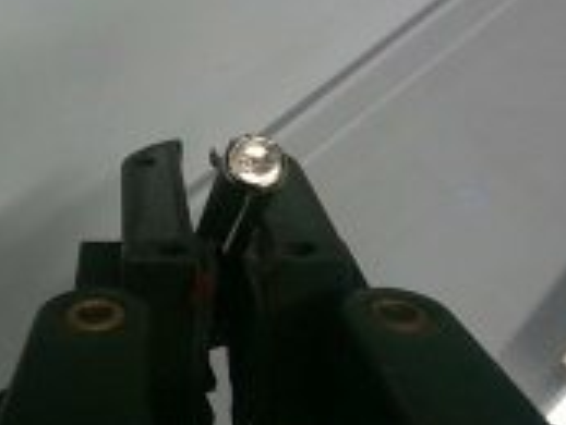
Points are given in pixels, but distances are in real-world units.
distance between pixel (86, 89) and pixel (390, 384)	0.106 m
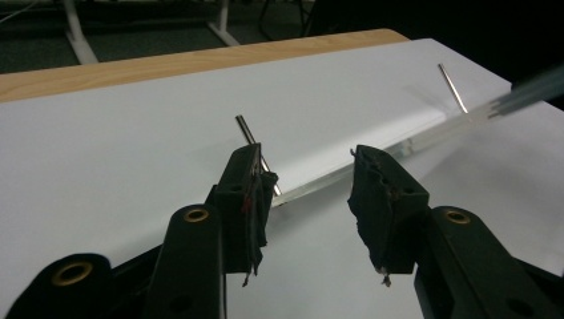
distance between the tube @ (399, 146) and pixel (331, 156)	0.085 m
